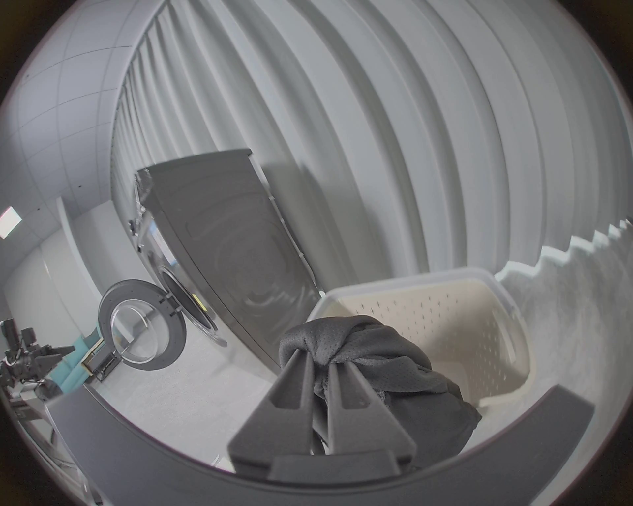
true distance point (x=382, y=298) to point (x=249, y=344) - 38.0 cm
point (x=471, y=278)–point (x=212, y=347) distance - 142.1 cm
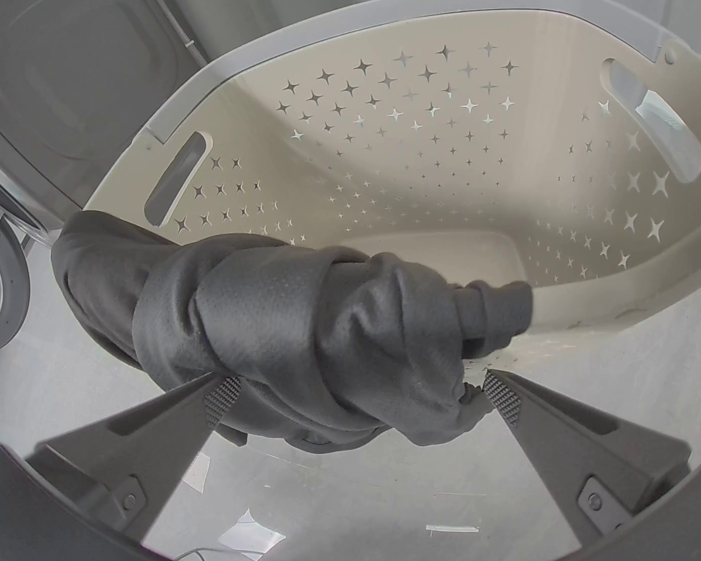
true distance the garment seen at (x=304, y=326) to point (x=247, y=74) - 28.2 cm
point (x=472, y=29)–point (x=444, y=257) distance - 31.5 cm
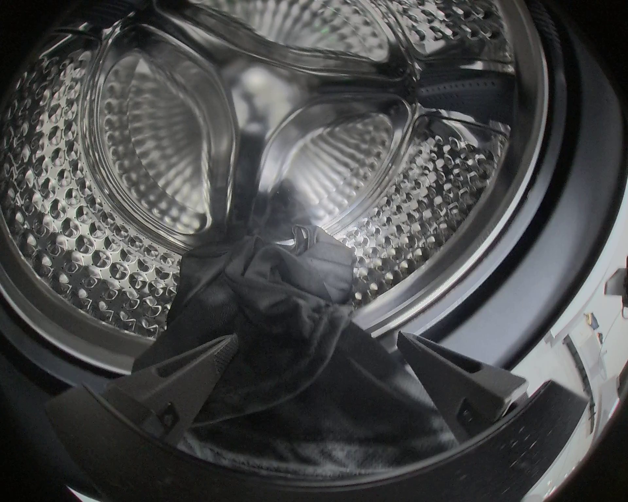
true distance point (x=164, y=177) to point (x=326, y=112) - 23.6 cm
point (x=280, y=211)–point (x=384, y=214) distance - 17.9 cm
